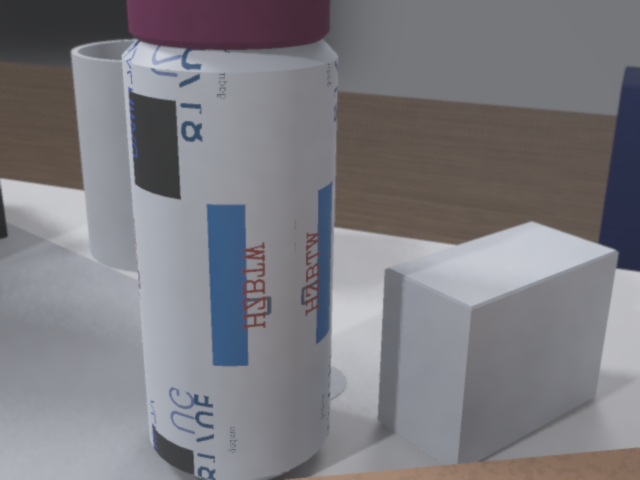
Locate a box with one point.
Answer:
(492, 339)

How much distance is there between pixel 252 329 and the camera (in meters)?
0.23

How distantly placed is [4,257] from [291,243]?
0.25 m

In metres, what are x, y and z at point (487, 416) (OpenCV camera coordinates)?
(0.054, 0.057, 0.265)

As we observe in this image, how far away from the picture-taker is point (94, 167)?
0.40 metres

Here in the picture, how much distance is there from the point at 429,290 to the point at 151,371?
0.295 ft

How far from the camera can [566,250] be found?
0.937 ft

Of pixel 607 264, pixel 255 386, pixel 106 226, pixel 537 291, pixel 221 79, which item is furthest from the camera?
pixel 106 226

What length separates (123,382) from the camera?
0.31 meters

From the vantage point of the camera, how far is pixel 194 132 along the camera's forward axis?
21.1 cm

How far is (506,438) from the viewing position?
27.6 centimetres

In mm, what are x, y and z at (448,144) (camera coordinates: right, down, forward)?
(599, -445, 3790)

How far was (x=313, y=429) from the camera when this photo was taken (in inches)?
10.17

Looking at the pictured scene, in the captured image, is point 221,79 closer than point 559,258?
Yes

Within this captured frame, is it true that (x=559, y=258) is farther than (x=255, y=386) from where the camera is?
Yes

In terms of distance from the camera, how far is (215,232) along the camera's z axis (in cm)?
22.0

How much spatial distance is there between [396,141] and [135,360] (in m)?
3.56

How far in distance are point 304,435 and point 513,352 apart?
2.85 inches
